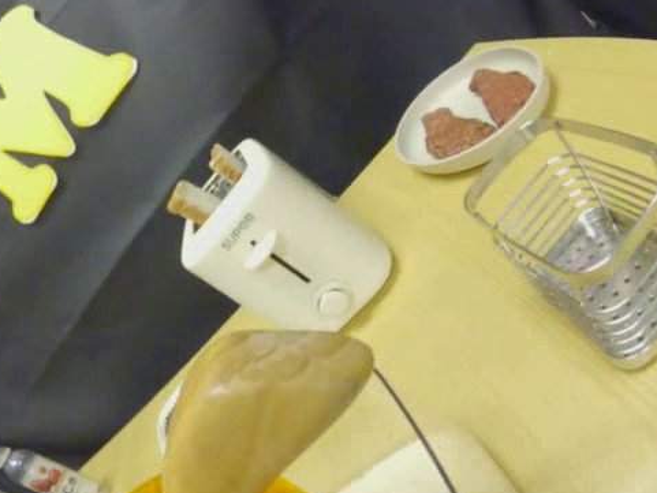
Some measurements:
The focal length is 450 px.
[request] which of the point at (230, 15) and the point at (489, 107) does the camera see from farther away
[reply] The point at (230, 15).
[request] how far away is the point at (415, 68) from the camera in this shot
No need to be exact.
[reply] About 68 centimetres.
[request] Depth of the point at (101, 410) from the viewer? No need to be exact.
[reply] About 71 centimetres.
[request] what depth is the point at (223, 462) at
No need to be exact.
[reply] About 8 centimetres.
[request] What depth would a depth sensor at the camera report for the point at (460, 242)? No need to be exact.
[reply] About 39 centimetres.
